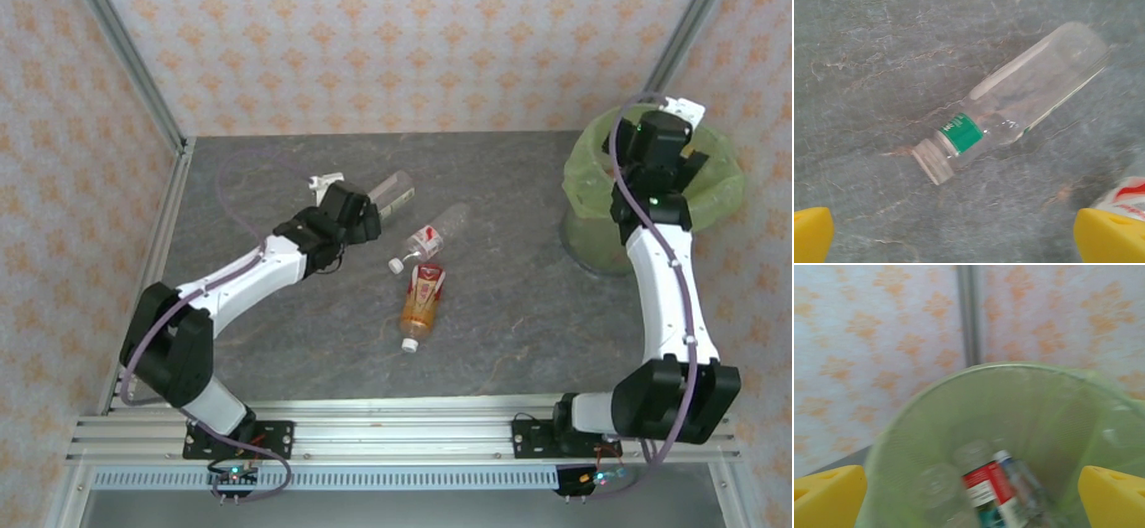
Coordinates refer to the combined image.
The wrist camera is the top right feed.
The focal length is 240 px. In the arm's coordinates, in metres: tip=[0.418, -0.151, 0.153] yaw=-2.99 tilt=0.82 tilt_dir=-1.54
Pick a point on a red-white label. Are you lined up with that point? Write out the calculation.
Red-white label: pixel (1131, 196)
Where the gripper would land if it went straight down: (935, 221)
Error right in the image ~ 0.154 m
Error up in the image ~ 0.016 m
Image right, in the arm's axes = (cos(yaw), sin(yaw)) = (cos(-2.99), sin(-2.99)) = (-0.989, -0.151)
Image up, in the arm's axes = (-sin(yaw), cos(yaw)) = (0.151, -0.989)
Move = error right * image right + error up * image up = 0.154 * (-0.989, -0.151) + 0.016 * (0.151, -0.989) = (-0.150, -0.039) m
Target = tip + move = (0.418, -0.151) + (-0.150, -0.039) = (0.268, -0.190) m
Length of the move = sqrt((-0.150)**2 + (-0.039)**2) = 0.155 m
Lined up (within 0.02 m)? 0.155 >= 0.02, so no
